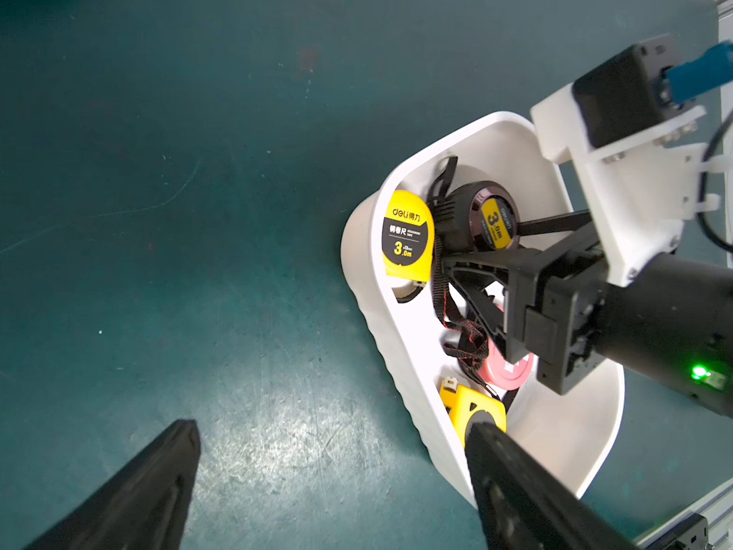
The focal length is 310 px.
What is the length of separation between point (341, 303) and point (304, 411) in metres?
0.070

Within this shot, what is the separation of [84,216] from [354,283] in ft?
0.485

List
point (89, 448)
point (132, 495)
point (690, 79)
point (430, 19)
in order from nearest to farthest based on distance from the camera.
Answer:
point (132, 495)
point (690, 79)
point (89, 448)
point (430, 19)

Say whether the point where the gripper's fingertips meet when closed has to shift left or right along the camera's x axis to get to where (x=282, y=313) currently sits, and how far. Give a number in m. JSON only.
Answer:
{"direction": "left", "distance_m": 0.043}

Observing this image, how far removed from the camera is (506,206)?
0.723 feet

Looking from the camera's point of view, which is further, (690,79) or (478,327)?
(478,327)

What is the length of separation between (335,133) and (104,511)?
205mm

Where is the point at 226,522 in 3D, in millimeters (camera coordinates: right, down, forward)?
(-82, 134, 174)

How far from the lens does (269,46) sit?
0.186m

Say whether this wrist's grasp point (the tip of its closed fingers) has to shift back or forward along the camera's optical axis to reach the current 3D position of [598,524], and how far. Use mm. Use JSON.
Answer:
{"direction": "back", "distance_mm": 31}

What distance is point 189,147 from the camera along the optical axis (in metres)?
0.163

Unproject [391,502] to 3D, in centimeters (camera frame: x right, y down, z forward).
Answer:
(1.6, 15.4, 23.0)

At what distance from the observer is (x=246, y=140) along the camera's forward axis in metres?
0.179

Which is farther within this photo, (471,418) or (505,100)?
(505,100)

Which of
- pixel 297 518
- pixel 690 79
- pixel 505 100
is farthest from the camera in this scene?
pixel 505 100

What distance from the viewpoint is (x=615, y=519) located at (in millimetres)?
376

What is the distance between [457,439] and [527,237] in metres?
0.143

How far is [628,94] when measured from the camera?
0.125 metres

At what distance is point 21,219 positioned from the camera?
128mm

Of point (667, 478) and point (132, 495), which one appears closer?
point (132, 495)

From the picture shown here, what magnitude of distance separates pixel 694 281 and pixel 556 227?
0.260ft

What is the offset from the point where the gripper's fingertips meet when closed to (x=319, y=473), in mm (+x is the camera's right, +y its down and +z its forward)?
(-22, 73, 106)

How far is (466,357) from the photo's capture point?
0.240 metres

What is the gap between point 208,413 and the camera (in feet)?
0.553

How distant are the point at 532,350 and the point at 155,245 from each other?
20.8cm

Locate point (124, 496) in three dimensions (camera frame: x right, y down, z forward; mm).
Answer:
(-52, 45, 62)

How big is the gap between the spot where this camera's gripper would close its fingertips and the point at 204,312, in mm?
113
